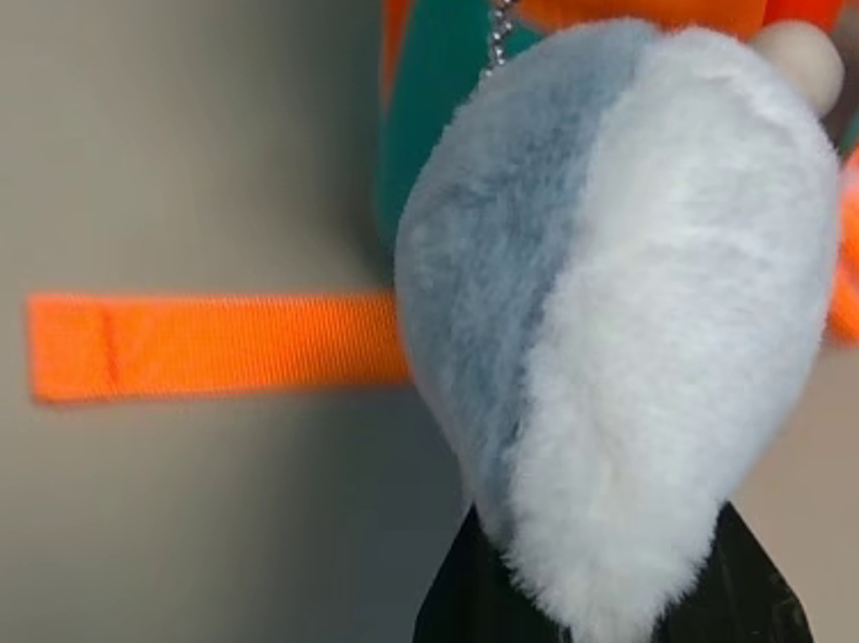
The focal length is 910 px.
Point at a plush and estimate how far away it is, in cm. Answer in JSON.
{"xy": [619, 232], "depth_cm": 8.7}
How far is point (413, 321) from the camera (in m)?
0.101
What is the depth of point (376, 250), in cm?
22.3
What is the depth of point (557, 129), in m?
0.092
